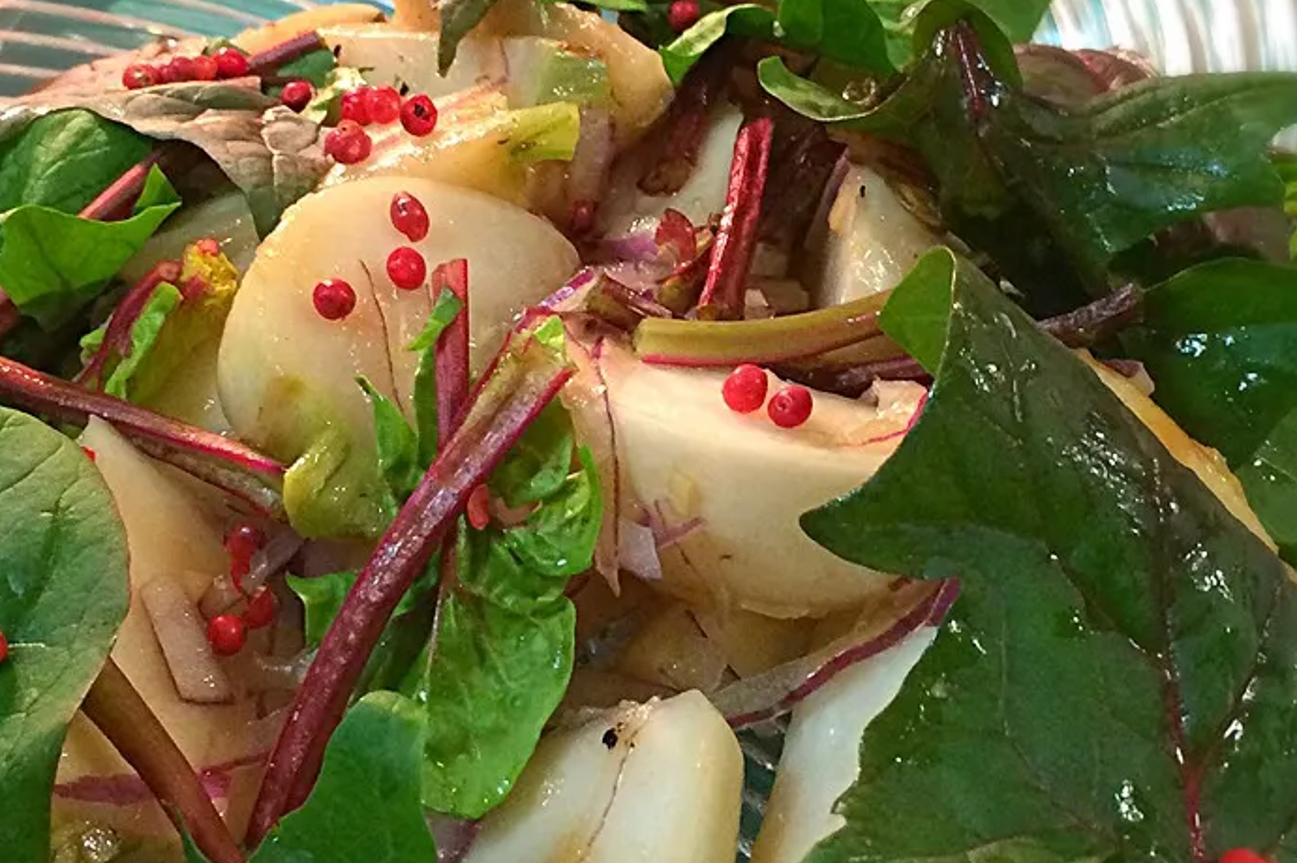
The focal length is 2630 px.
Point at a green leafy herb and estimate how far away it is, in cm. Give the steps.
Pixel: (1068, 154)
Edges: (764, 87), (1277, 177)
Span in the image = √((1277 − 764)² + (177 − 87)²) = 521 px
Real span ≈ 5.4 cm
Distance from the camera = focal length × real span / span in the image = 2630 × 5.4 / 521 = 27.3 cm
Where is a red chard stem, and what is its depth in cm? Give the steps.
Pixel: (400, 565)
Edges: (246, 843), (539, 340)
Span in the image = √((539 − 246)² + (843 − 340)²) = 582 px
Real span ≈ 5.4 cm
Distance from the camera = focal length × real span / span in the image = 2630 × 5.4 / 582 = 24.4 cm
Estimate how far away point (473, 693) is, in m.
0.238
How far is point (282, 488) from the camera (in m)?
0.255
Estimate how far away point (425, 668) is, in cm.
24.0
